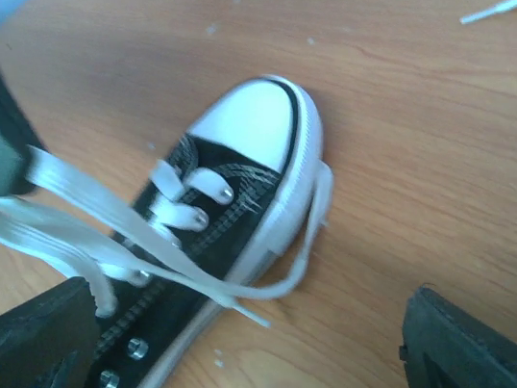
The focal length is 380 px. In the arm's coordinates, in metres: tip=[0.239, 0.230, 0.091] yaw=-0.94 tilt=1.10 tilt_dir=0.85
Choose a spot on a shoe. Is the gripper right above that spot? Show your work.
Shoe: at (223, 206)
Spot straight below the gripper: (329, 356)
Offset right in the picture ≈ -0.032 m
Offset up in the picture ≈ 0.057 m
Picture right, in the arm's axes = (cos(yaw), sin(yaw)) = (cos(-0.94), sin(-0.94)) = (0.590, -0.808)
Picture up, in the arm's axes = (-sin(yaw), cos(yaw)) = (0.808, 0.590)
Move = offset right · picture right + offset up · picture up = -0.032 · (0.590, -0.808) + 0.057 · (0.808, 0.590) = (0.027, 0.059) m
Goal = tip + move = (0.239, 0.230) + (0.027, 0.059) = (0.266, 0.289) m
Distance to move = √(0.027² + 0.059²) = 0.065 m
Lined up (within 0.02 m)? 0.065 ≥ 0.02, so no
